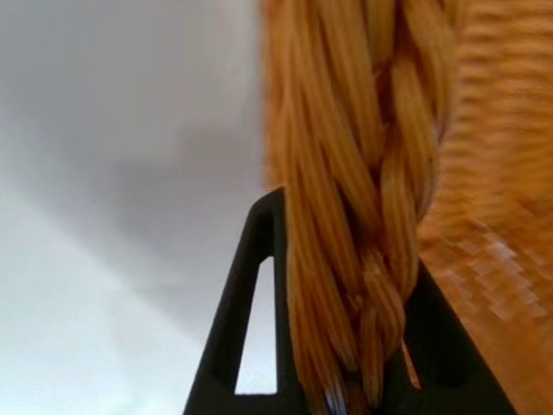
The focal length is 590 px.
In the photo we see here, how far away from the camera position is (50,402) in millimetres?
243

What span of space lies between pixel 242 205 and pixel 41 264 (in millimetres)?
75

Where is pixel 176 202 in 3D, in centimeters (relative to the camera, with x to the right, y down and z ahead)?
(-3.6, -0.2, 21.1)

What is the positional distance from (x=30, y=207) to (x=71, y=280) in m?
0.034

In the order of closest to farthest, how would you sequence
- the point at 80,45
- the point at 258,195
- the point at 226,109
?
the point at 80,45 → the point at 226,109 → the point at 258,195

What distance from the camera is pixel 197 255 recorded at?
228 millimetres

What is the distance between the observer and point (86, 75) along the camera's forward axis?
0.578 feet

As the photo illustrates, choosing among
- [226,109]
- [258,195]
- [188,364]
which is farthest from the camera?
[188,364]

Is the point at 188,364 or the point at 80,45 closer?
the point at 80,45

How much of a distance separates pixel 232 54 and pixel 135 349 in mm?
129

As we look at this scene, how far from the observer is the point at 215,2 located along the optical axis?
17.7 cm

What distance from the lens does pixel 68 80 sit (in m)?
0.175

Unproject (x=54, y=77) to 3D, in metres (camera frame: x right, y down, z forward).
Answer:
(-0.065, -0.038, 0.174)

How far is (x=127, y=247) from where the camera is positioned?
0.214m

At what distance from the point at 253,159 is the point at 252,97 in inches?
0.94

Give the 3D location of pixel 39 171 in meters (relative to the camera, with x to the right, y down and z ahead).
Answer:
(-0.075, -0.011, 0.187)

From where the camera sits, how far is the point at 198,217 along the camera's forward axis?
0.714 ft

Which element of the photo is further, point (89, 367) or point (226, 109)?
point (89, 367)

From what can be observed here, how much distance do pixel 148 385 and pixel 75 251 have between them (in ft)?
0.270

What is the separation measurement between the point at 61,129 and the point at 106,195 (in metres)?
0.028

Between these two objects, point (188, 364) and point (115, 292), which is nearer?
point (115, 292)

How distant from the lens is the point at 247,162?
0.695 feet

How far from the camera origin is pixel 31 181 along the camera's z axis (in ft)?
0.618
